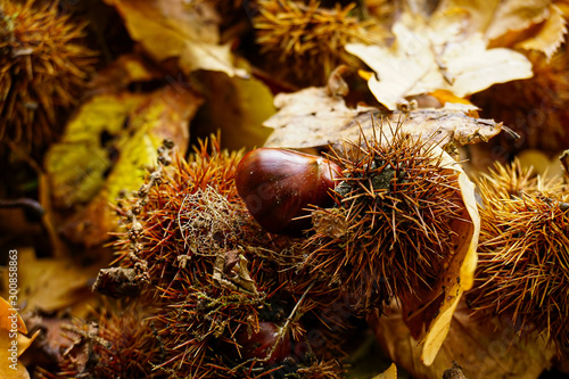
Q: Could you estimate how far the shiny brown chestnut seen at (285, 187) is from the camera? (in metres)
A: About 0.185 m.
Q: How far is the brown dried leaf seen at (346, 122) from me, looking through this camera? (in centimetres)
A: I'd estimate 21.9 cm.
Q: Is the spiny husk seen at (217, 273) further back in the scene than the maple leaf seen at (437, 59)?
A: nope
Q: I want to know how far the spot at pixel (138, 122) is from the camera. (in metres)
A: I'd estimate 0.257 m.
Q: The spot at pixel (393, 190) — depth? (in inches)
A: About 7.0 in from the camera.
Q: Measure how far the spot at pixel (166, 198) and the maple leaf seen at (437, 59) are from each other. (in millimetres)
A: About 107 mm apart.
